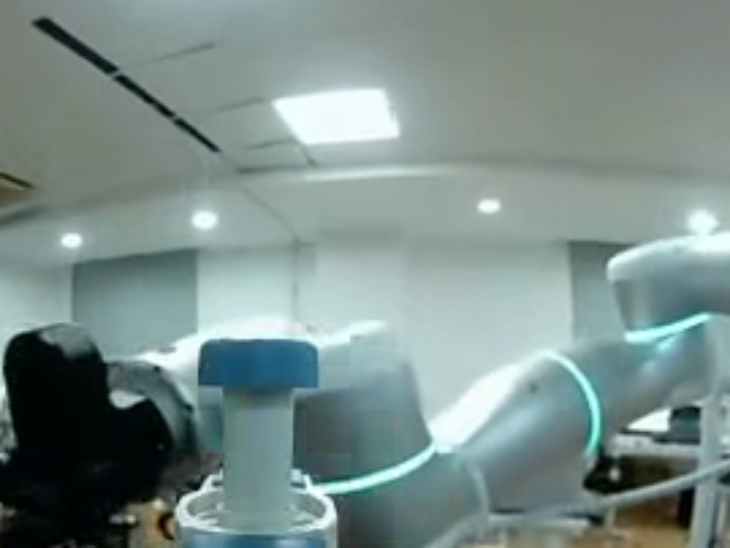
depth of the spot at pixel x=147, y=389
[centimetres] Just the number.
33.3
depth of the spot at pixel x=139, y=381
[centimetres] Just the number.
33.6
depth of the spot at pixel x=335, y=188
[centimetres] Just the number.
421.9
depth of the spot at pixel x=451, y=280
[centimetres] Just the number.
532.9
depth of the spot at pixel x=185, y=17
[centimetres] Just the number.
220.8
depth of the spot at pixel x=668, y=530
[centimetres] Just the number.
417.8
